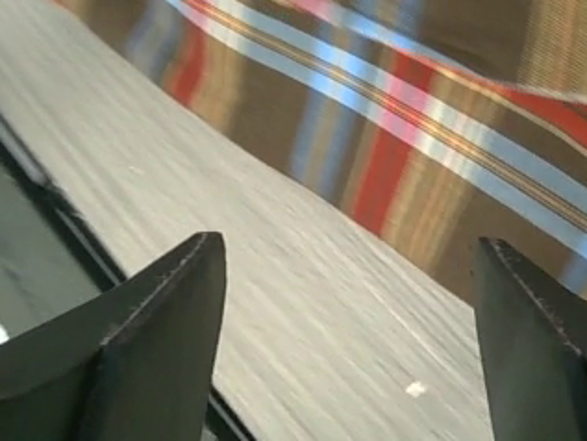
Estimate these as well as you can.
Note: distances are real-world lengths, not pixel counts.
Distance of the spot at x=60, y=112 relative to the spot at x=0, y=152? Somewhere around 0.086 m.
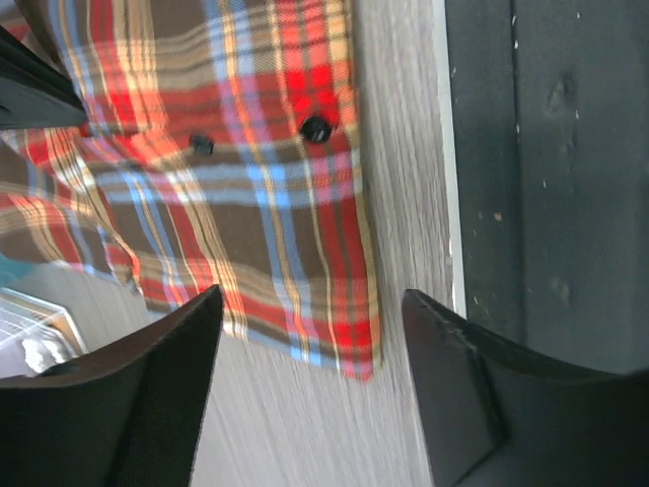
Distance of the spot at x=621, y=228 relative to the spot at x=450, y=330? Somewhere around 0.090 m.
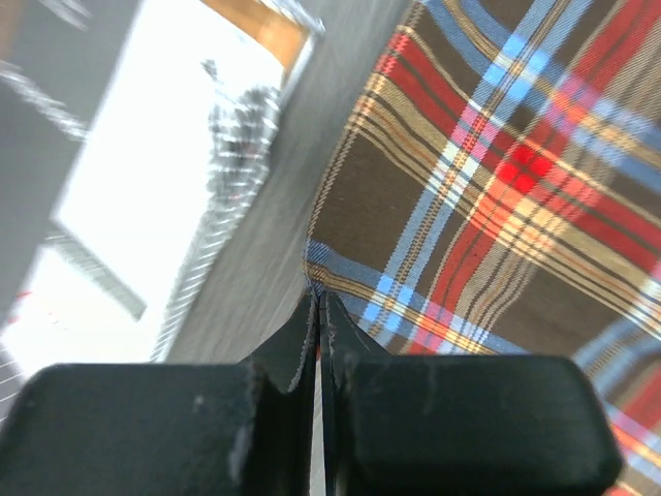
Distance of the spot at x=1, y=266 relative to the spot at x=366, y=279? Somewhere around 0.245 m.
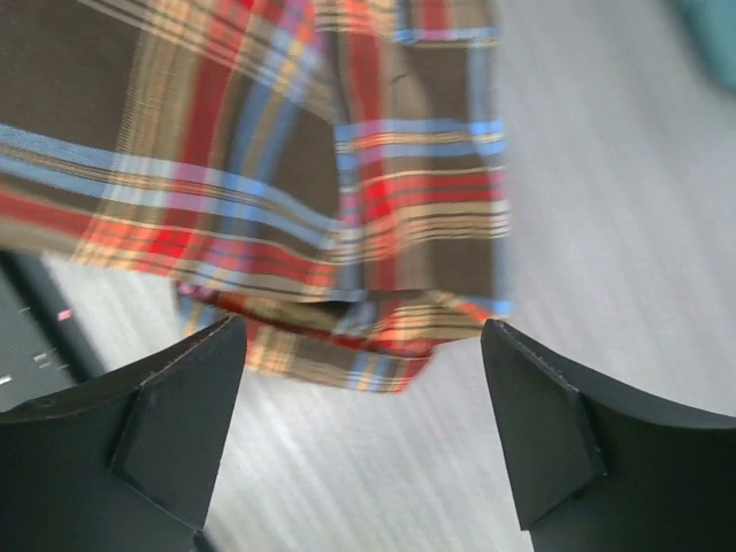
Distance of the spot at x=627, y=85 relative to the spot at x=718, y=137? Somewhere around 0.089 m.
